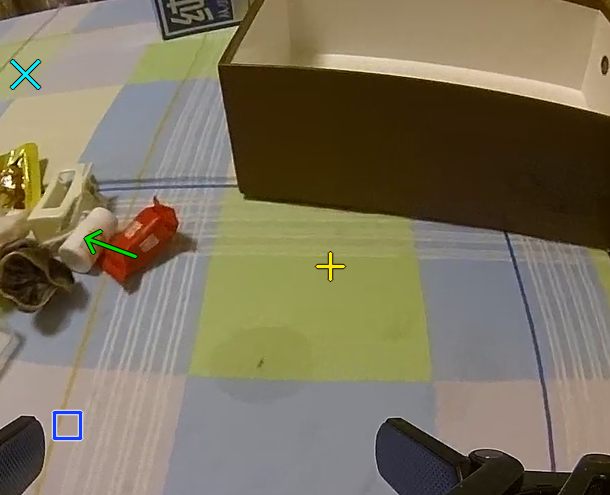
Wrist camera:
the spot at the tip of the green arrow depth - 34.6 cm
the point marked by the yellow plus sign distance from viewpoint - 35.7 cm
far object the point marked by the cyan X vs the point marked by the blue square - The point marked by the cyan X
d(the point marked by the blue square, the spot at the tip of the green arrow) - 13.7 cm
